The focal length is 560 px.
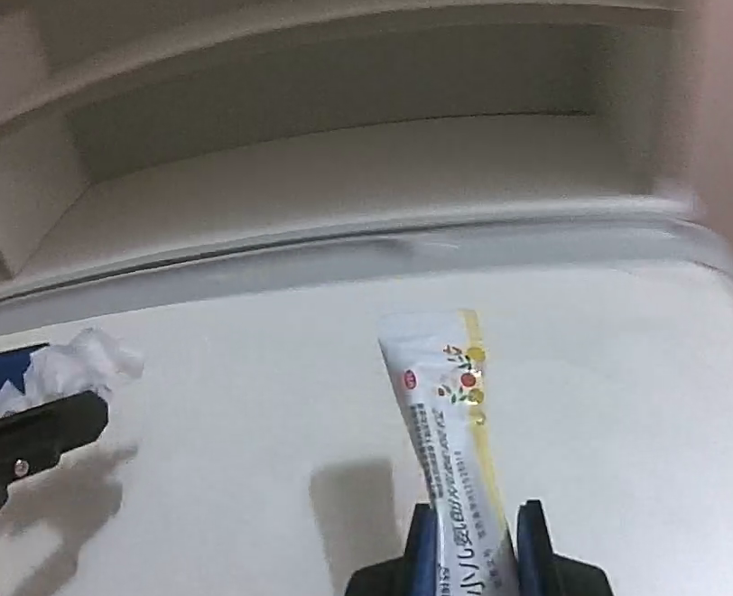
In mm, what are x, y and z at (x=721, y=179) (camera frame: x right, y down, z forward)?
(349, -137, 474)

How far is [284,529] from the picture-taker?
0.602ft

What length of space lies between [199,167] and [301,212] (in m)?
0.150

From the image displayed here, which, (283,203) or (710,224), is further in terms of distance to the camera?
(710,224)

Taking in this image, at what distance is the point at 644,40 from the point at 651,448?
233mm

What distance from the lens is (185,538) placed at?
0.187 m

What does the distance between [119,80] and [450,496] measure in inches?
11.25

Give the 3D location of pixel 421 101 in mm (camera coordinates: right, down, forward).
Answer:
(37, -157, 422)

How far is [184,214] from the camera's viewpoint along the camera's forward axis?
1.248 feet

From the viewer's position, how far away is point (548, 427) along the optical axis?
196 mm

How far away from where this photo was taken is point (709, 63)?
40.0 centimetres

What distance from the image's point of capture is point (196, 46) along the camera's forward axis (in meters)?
0.269

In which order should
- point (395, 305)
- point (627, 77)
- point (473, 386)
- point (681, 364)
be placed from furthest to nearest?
point (627, 77) → point (395, 305) → point (681, 364) → point (473, 386)

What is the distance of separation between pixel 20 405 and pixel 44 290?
216 mm

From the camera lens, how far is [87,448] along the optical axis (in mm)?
228

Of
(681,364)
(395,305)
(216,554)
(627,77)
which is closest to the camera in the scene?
(216,554)

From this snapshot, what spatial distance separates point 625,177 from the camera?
32.3 centimetres

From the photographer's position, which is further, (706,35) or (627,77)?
(706,35)

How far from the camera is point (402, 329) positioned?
15.7 cm

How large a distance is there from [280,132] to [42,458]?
36.1 cm

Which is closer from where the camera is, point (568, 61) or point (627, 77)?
point (627, 77)

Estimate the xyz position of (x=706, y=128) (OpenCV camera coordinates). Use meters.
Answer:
(0.310, -0.177, 0.442)

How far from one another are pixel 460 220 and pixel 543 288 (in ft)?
0.234
